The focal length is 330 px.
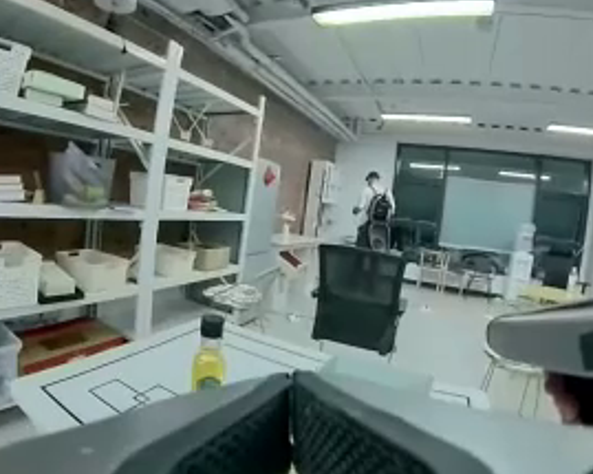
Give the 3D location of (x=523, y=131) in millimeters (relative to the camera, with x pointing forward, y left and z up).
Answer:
(4984, -3945, 1770)

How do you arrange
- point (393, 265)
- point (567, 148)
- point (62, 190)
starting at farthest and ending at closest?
1. point (567, 148)
2. point (393, 265)
3. point (62, 190)

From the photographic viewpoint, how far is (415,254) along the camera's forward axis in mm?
5577

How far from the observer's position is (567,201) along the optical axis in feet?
15.93

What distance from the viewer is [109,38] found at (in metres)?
1.31

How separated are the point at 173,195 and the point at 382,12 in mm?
1848

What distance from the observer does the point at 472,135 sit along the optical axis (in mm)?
5283

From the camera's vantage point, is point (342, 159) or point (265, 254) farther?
point (342, 159)

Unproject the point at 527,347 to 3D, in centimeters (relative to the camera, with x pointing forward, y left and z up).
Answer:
(16.7, -13.3, -6.5)

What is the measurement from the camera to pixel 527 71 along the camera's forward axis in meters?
3.00

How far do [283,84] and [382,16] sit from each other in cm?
182.8

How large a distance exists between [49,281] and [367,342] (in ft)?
5.59

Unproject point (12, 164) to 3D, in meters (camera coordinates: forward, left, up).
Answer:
(1.532, 1.655, 0.403)

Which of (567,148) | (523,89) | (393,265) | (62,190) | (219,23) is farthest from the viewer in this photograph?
(567,148)

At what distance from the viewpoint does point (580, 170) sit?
4737mm

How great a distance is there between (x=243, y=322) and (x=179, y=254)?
1.28 metres

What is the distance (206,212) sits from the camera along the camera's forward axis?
2.25 m

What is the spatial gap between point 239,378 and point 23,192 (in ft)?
4.15

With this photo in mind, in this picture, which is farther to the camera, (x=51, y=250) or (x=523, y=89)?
(x=523, y=89)

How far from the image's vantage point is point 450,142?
541.2cm

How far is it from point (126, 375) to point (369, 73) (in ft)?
13.75

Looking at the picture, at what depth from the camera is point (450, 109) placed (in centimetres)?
460.0
